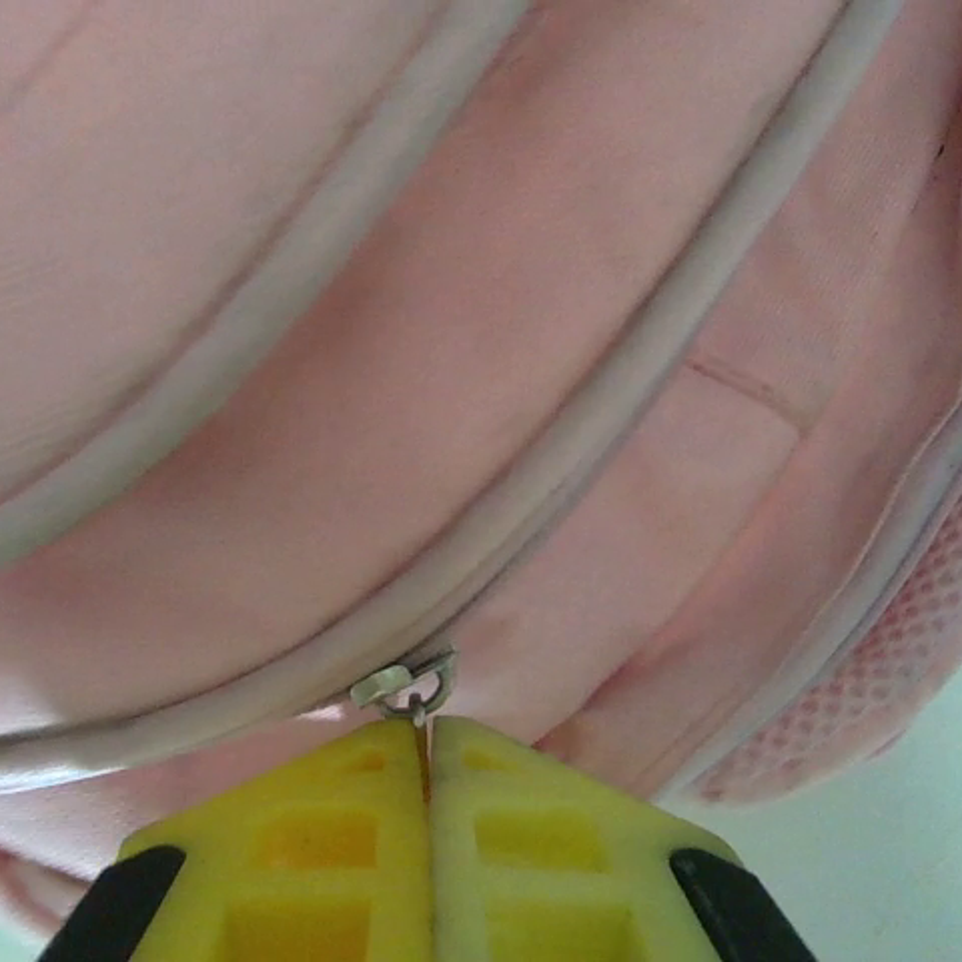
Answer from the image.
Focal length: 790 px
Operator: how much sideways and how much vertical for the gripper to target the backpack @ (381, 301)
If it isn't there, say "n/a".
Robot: left by 0.6cm, up by 4.9cm
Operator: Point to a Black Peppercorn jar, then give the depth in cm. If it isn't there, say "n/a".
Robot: n/a
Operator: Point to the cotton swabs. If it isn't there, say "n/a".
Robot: n/a
